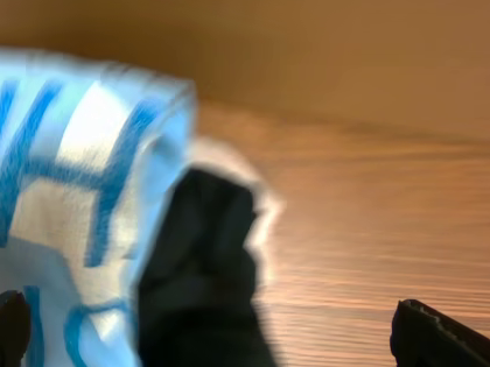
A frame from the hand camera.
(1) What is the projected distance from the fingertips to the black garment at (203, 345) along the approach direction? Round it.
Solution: 0.05 metres
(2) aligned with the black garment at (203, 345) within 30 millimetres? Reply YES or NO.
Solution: NO
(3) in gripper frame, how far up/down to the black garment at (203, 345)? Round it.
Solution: down 0.08 metres
